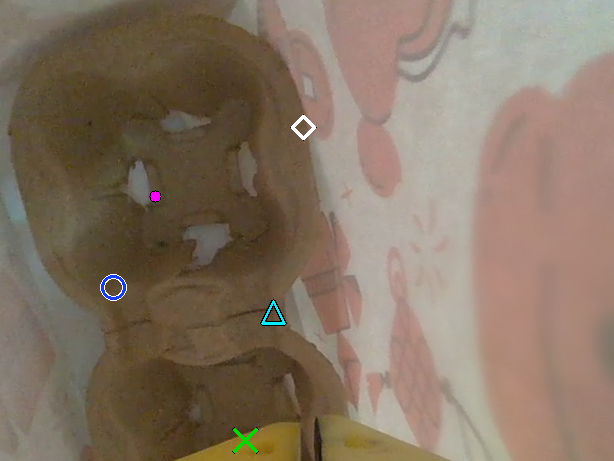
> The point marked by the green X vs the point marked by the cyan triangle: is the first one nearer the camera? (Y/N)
Y
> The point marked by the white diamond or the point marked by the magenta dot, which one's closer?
the point marked by the white diamond
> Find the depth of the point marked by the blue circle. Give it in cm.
16.2 centimeters
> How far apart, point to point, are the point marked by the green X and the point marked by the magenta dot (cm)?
11.7 centimeters
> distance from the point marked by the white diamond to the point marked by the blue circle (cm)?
8.1 centimeters
